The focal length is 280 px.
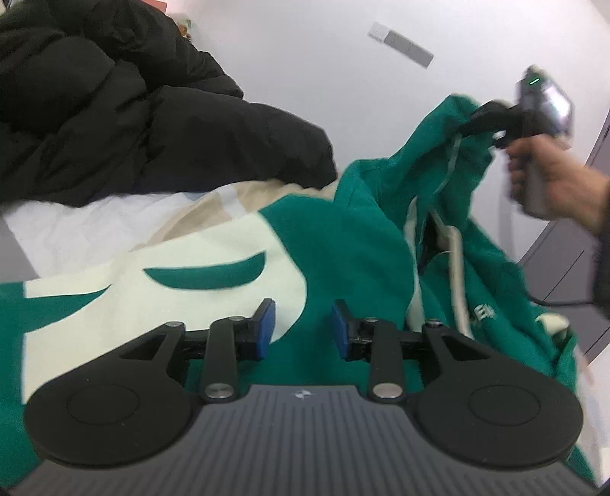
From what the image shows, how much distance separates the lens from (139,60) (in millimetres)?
300

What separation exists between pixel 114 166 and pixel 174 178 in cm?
6.9

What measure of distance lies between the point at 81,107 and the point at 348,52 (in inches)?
55.14

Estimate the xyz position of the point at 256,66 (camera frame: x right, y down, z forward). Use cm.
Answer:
(-26.0, -94.8, 128.5)

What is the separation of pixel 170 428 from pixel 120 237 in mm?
186

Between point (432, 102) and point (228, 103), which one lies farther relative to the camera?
point (432, 102)

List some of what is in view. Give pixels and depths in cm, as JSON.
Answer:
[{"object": "black puffer jacket", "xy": [134, 115], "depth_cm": 23.5}]

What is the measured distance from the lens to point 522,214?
1.419 m

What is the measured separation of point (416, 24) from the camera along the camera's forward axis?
105.6cm

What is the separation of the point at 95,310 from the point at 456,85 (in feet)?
5.384

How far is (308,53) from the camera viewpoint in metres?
1.225

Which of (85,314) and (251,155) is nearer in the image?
(85,314)

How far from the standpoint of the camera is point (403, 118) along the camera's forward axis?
1.319 metres

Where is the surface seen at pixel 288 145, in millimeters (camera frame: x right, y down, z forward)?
(-25, -141, 385)

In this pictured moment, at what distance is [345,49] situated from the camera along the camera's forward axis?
1193 millimetres

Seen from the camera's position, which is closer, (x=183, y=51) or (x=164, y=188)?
(x=164, y=188)

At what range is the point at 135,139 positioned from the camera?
23.8 centimetres

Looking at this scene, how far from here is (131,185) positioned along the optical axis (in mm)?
231
